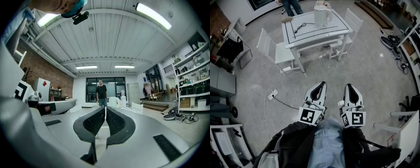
| front-most of point column 127, row 96, the person at column 102, row 92 | the person at column 102, row 92 |
| point column 118, row 56 depth (from camera) | 2.36 meters |
| closer to camera (point column 133, row 64 vs point column 127, row 109) | point column 127, row 109 |
| point column 85, row 94 depth value | 3.95 meters |
| lens-to-point column 98, row 63 distance | 2.94 meters |
